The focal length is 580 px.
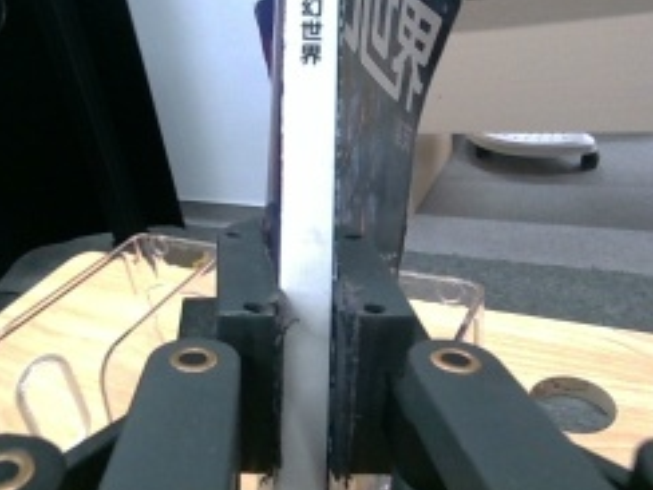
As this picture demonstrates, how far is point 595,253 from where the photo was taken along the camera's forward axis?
1568 mm

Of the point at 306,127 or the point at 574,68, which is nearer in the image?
the point at 306,127

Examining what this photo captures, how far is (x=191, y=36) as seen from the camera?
1.75 m

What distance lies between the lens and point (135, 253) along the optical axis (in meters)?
0.39

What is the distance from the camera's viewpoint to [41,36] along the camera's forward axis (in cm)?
156.4

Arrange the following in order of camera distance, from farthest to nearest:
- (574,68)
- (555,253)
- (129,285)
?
(555,253) → (574,68) → (129,285)

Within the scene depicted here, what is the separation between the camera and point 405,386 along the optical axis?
0.248ft

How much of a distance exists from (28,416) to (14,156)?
1523 millimetres

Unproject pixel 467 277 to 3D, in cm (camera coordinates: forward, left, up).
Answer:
(155.6, -34.8, -8.1)

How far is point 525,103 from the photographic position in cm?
144.6

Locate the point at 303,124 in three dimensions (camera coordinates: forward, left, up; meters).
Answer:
(0.083, 0.004, 0.017)

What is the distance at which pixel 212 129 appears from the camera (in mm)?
1921

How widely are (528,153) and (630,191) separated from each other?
0.939 feet

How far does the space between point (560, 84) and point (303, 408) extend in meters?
1.46

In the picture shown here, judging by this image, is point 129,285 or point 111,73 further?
point 111,73

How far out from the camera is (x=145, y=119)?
69.55 inches

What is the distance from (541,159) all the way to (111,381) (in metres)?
1.92

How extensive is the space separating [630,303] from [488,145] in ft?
2.38

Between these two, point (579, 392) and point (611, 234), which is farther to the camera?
point (611, 234)

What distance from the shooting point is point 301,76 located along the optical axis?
8.2cm

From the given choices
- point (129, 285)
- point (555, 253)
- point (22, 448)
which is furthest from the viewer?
point (555, 253)

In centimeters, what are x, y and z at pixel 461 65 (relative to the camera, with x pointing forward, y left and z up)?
(145.3, -31.7, 43.3)

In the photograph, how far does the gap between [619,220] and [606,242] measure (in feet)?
0.33
